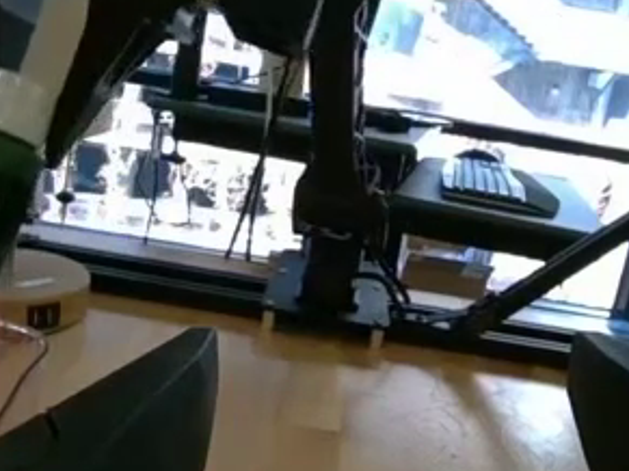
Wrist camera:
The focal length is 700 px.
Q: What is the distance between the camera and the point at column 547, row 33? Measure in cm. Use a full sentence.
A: The z-distance from the camera to the point at column 547, row 33 is 329.0 cm.
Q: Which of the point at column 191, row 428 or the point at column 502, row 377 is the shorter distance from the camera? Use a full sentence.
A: Of the point at column 191, row 428 and the point at column 502, row 377, the camera is closer to the point at column 191, row 428.
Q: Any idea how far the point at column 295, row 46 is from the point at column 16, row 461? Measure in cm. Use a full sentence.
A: The distance of the point at column 295, row 46 from the point at column 16, row 461 is about 21.5 cm.
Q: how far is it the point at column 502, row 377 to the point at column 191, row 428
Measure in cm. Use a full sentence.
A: The real-world distance between the point at column 502, row 377 and the point at column 191, row 428 is approximately 61.0 cm.
